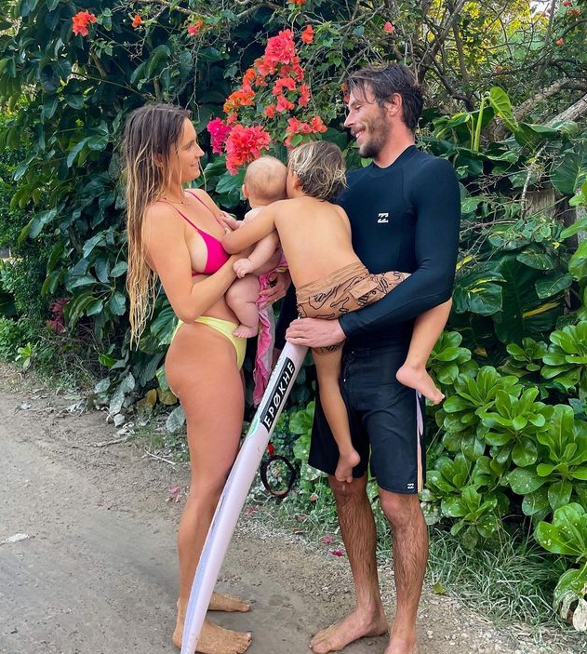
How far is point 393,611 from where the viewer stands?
2670 mm

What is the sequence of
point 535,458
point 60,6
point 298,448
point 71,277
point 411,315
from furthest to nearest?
1. point 71,277
2. point 60,6
3. point 298,448
4. point 535,458
5. point 411,315

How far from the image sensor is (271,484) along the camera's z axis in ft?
13.1

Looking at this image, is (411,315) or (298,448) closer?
(411,315)

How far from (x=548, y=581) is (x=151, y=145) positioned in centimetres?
237

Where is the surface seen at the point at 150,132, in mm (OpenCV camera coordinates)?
(-483, -655, 2173)

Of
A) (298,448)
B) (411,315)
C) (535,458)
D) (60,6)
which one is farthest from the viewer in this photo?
(60,6)

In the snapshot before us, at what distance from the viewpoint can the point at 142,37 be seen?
4.68 m

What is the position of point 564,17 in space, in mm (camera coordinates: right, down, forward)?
(1904, -2176, 4570)

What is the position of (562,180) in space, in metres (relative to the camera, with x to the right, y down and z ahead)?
(1.38, -0.75, 3.31)

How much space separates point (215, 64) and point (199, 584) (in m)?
3.74

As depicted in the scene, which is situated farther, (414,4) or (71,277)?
(71,277)

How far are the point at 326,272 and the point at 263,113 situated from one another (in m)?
1.84

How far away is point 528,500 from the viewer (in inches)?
106

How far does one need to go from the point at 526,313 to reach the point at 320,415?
4.61 ft

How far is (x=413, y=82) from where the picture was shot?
83.7 inches

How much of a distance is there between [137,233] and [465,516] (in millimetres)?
1829

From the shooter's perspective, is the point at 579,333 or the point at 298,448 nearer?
the point at 579,333

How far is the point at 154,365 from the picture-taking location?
4915 millimetres

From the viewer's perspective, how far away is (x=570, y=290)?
3267 millimetres

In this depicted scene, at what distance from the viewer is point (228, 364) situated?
225 centimetres

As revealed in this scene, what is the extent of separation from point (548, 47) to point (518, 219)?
5.83 feet

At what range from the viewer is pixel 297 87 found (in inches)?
139
